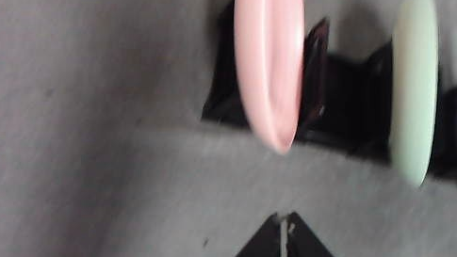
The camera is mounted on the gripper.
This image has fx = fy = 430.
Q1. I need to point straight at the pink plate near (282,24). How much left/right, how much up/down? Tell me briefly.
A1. You'd go 0.3 centimetres to the left and 1.9 centimetres up.

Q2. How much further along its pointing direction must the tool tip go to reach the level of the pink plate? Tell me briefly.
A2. That'd be 30.1 centimetres.

